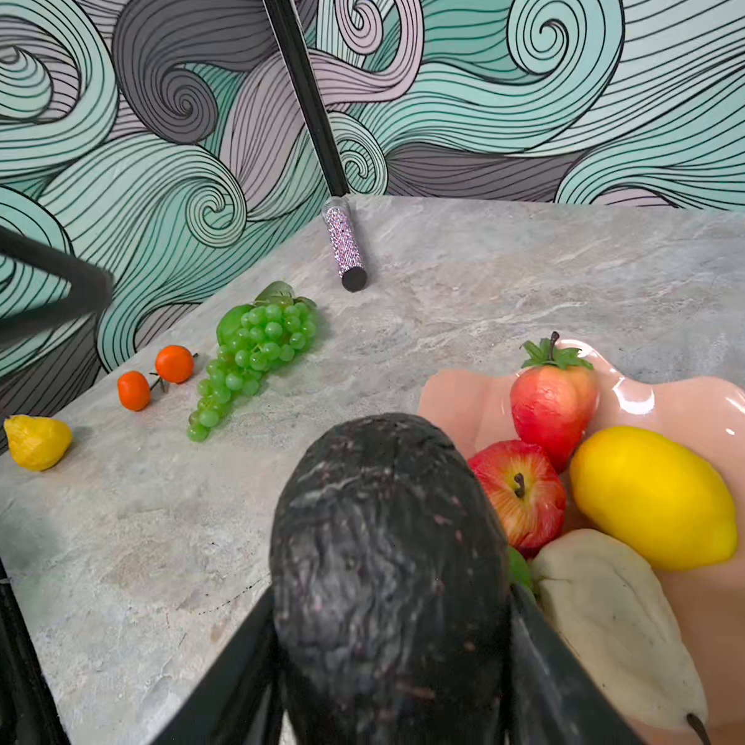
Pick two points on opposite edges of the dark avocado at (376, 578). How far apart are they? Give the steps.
Real size ≈ 4.6 cm
Edges: (272, 578), (508, 578)
Size in pixels = 508 − 272 = 236 px
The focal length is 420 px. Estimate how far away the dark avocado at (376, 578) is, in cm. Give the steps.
Depth = focal length × real size ÷ size in pixels = 420 × 4.6 ÷ 236 = 8.2 cm
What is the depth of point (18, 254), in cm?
16.8
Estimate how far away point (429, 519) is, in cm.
7.8
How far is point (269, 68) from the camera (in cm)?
72.1
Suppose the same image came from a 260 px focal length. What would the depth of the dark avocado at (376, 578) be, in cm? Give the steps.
Depth = focal length × real size ÷ size in pixels = 260 × 4.6 ÷ 236 = 5.1 cm
